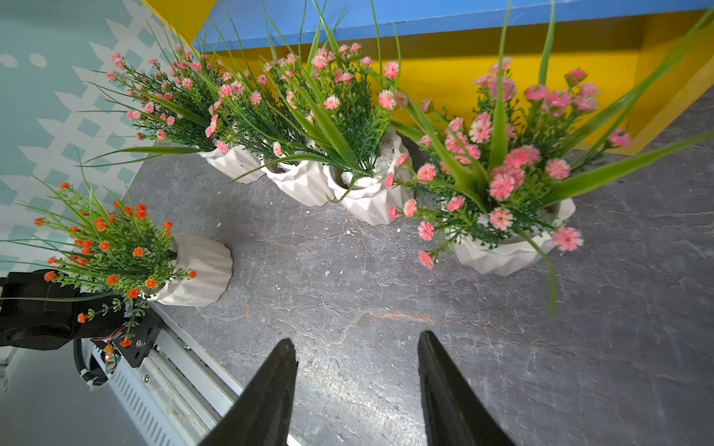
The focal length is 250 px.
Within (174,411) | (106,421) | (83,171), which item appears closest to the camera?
(174,411)

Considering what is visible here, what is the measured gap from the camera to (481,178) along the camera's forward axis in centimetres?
11.8

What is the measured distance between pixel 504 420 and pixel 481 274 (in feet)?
0.373

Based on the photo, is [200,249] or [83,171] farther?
[83,171]

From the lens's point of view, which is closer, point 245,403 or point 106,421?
point 245,403

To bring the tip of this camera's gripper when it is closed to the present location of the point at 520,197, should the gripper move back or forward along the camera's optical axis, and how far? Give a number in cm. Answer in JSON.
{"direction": "forward", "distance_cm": 3.0}

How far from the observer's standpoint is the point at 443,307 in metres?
0.253

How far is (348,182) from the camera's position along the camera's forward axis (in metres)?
0.268

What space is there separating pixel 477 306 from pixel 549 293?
0.200ft

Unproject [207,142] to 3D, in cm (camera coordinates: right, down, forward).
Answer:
(-20.2, -9.6, 35.2)

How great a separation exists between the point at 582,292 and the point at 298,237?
30.6 cm

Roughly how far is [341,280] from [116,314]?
36.8 centimetres

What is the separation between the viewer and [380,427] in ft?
0.791

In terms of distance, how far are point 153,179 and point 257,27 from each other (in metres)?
0.434

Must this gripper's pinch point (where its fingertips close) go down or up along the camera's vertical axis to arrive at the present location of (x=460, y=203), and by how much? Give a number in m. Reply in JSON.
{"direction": "up", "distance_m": 0.057}

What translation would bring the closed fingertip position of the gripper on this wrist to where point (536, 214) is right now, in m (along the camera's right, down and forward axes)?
(0.110, -0.051, 0.054)

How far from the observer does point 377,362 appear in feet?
0.854

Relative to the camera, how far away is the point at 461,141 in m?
0.130

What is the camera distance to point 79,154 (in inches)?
21.78

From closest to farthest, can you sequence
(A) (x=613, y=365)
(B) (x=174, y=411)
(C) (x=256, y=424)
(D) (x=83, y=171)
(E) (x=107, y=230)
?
1. (C) (x=256, y=424)
2. (A) (x=613, y=365)
3. (E) (x=107, y=230)
4. (B) (x=174, y=411)
5. (D) (x=83, y=171)

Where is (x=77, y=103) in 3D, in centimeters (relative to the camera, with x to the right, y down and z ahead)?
(-58.7, -22.3, 53.4)

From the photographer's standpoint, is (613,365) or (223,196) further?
(223,196)

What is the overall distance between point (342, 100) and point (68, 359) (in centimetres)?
67.3

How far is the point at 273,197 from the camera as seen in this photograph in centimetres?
39.1

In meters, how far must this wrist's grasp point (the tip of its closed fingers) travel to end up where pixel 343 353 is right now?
0.203

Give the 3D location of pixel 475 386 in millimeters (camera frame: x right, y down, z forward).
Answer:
(112, 143, 223)

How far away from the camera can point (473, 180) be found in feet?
0.387
